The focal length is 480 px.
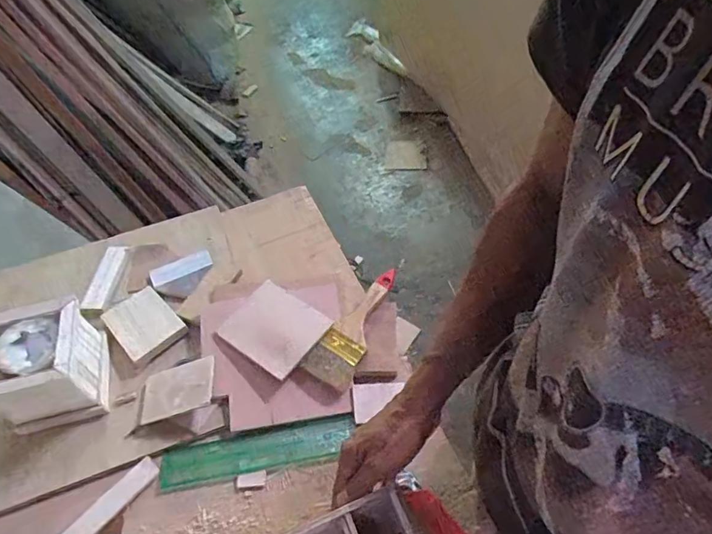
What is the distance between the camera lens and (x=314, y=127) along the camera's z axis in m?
2.291

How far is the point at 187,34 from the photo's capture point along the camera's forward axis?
2.376 m

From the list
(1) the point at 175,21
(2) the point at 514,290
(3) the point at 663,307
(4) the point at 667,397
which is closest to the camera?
(3) the point at 663,307

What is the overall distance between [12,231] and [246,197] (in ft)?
3.317

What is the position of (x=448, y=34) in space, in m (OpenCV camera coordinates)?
(0.263, -0.657, 1.357)

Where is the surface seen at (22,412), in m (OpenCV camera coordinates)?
(-0.394, 0.172, 0.573)

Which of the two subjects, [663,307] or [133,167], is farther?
[133,167]

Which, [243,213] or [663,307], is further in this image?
[243,213]

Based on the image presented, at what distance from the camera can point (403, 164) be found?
2070 millimetres

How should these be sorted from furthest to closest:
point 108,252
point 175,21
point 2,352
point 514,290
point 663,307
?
point 175,21
point 108,252
point 2,352
point 514,290
point 663,307

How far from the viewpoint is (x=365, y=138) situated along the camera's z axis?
86.64 inches

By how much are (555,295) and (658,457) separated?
0.097 m

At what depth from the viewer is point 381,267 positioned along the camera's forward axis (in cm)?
175.0

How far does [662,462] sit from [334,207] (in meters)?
1.793

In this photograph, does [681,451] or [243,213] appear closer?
[681,451]

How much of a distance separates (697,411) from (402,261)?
5.066ft

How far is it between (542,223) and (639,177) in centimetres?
19.3

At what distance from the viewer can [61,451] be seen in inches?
22.87

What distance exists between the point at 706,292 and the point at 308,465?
18.80 inches

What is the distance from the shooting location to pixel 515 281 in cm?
41.8

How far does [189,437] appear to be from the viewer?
58.6 cm

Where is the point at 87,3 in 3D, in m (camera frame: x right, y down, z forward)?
(-1.053, -1.034, 1.903)

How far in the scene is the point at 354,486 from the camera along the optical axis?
17.66 inches
